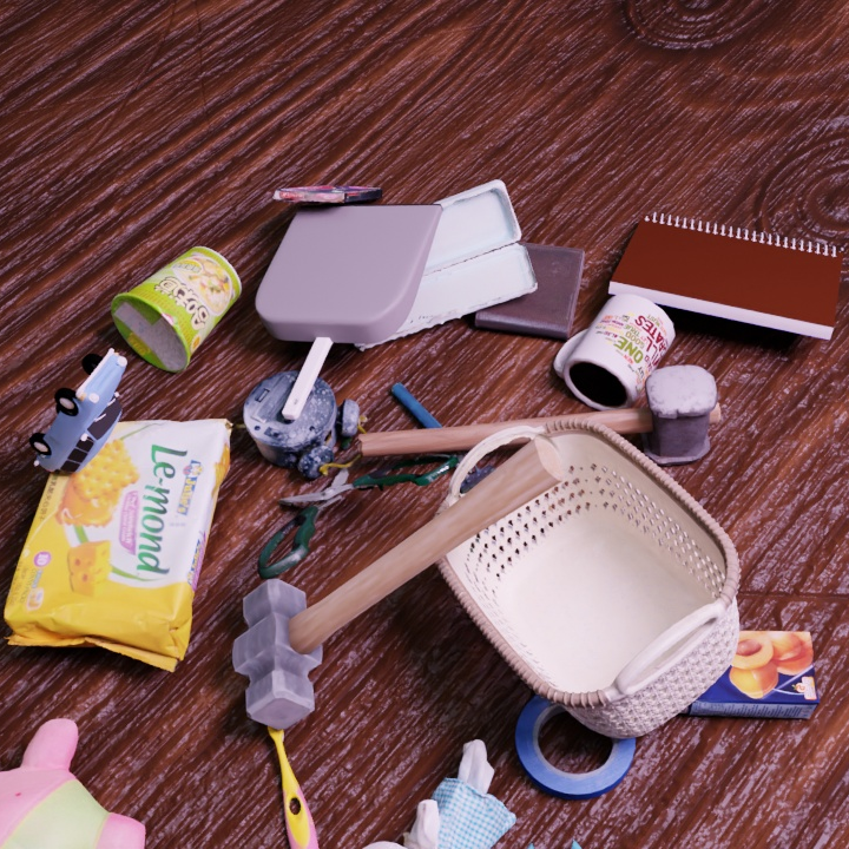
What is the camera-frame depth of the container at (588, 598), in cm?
84.4
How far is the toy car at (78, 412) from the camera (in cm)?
93.1
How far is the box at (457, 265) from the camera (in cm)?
110.8
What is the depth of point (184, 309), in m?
1.065
